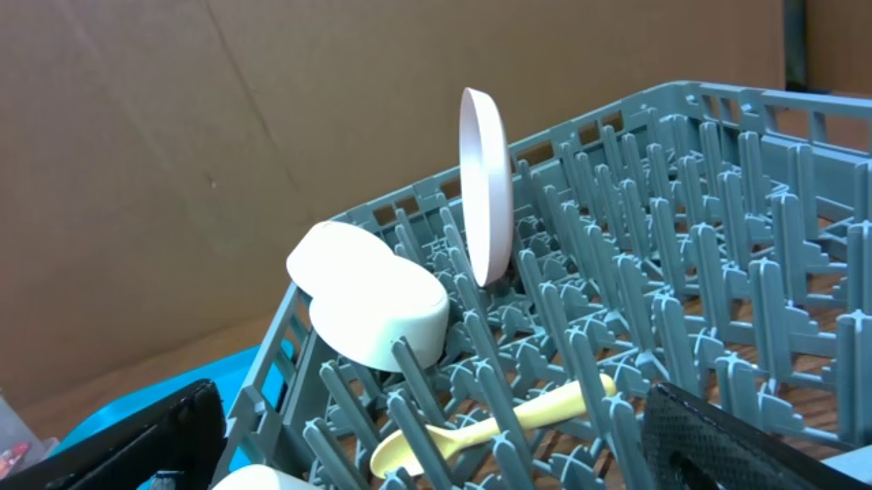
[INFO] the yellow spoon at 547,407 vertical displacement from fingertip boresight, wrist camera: 135 mm down.
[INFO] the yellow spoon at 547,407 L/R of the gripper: Right.
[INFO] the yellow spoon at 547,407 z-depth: 274 mm.
